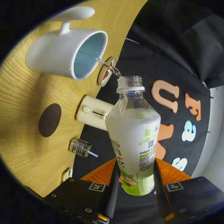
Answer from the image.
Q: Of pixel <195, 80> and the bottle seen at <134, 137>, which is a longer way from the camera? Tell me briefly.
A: Comparing the bottle seen at <134, 137> and pixel <195, 80>, the more distant object is pixel <195, 80>.
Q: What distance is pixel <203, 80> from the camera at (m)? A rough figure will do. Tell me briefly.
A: Pixel <203, 80> is at a depth of 0.77 m.
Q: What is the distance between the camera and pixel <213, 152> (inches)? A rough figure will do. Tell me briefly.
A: Looking through the camera, pixel <213, 152> is about 38 in away.
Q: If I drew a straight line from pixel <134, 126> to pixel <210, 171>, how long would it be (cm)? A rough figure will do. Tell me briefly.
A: The Euclidean distance from pixel <134, 126> to pixel <210, 171> measures 217 cm.
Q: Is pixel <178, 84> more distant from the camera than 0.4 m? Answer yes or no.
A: yes
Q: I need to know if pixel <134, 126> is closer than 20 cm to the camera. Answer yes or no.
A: yes
